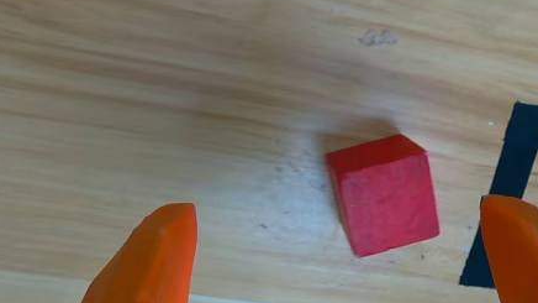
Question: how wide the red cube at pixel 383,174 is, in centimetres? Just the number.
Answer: 4.1

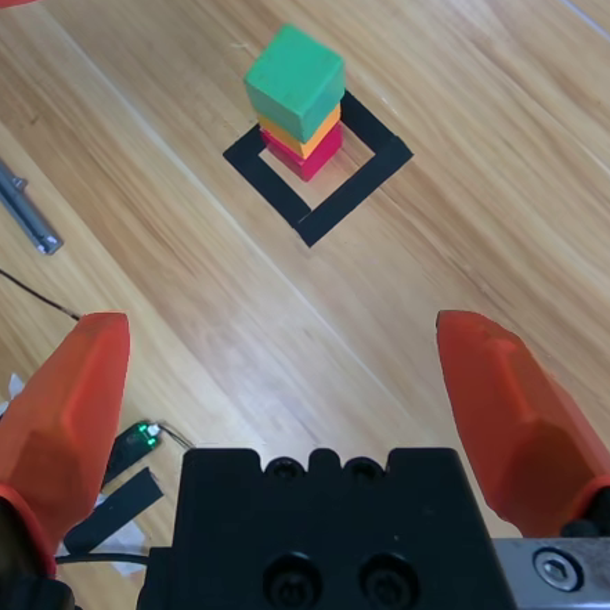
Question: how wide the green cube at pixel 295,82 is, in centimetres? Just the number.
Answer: 5.2

